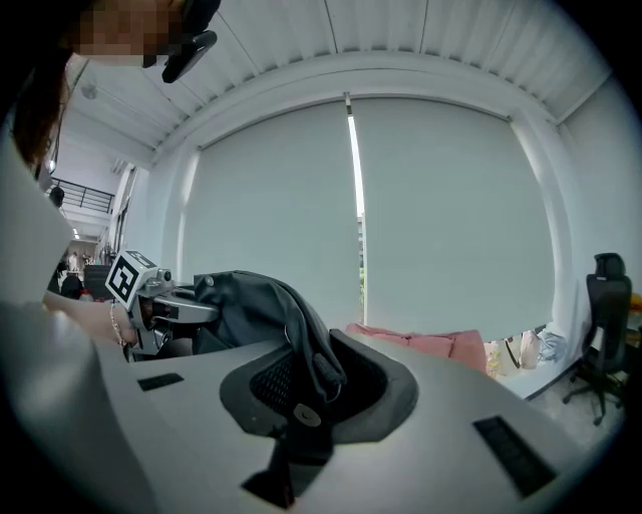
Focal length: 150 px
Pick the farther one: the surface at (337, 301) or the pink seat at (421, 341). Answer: The surface at (337, 301)
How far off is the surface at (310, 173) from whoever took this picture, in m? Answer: 0.976 m
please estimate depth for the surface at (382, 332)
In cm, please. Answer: 69.7 cm
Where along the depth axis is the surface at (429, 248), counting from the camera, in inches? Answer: 30.8 in
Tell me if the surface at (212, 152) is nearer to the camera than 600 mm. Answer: No
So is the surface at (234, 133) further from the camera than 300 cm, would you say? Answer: No
